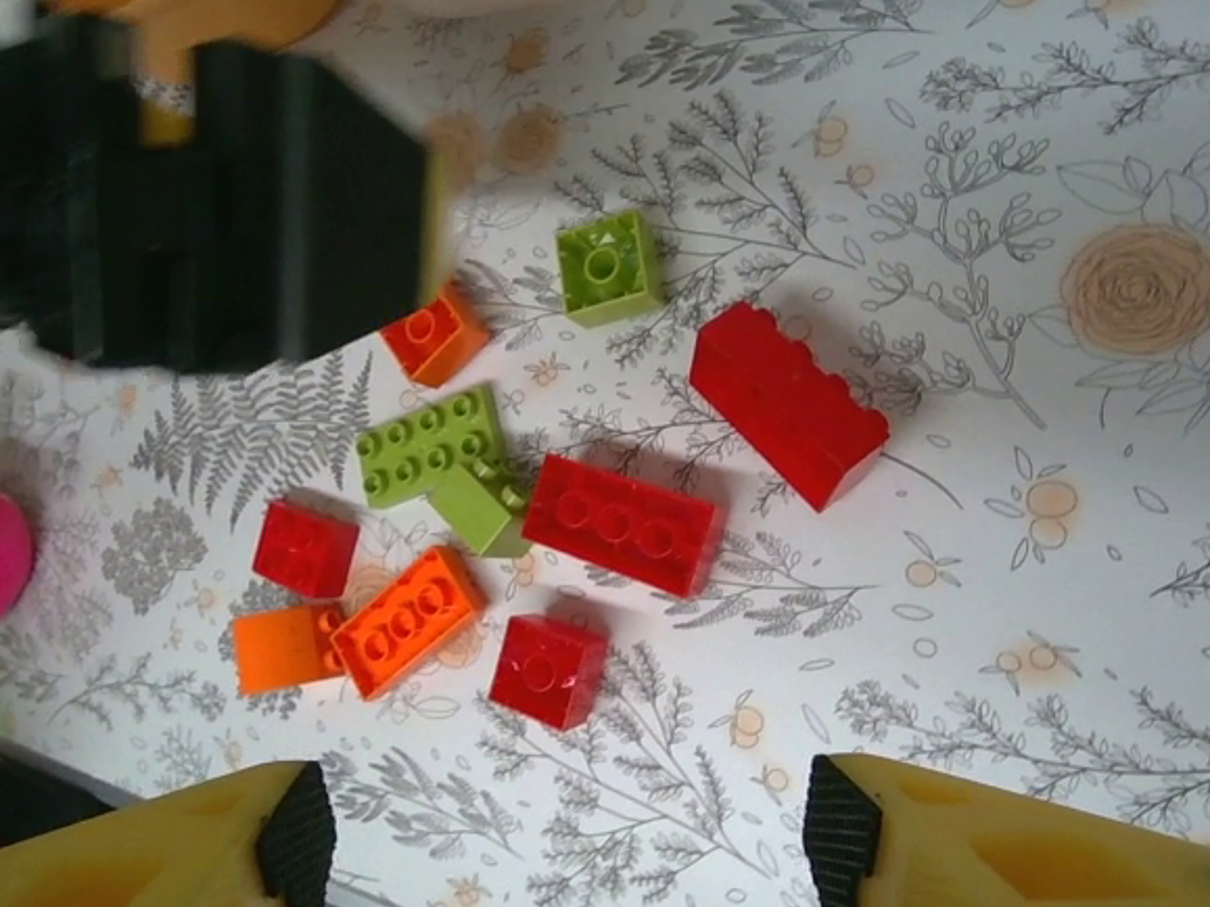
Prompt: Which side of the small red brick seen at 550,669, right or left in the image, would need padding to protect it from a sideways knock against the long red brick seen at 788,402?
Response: right

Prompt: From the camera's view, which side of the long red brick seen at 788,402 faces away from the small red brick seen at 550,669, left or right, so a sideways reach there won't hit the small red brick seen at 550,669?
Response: right

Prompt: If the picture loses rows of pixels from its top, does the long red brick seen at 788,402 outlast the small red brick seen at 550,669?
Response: no

